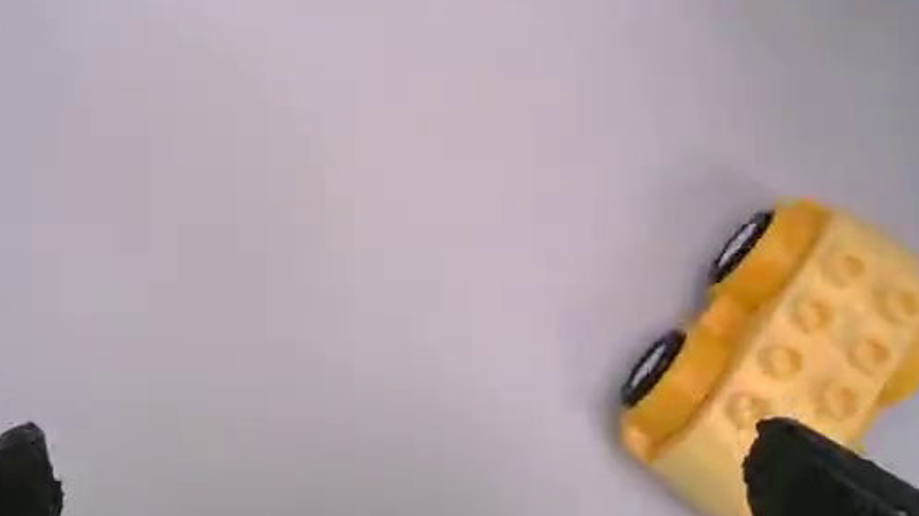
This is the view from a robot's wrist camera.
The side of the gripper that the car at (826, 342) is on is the right.
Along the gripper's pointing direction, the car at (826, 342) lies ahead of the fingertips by 0.08 m.
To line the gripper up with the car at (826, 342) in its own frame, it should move 0.11 m right and 0.04 m down.
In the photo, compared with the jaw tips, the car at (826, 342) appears higher.
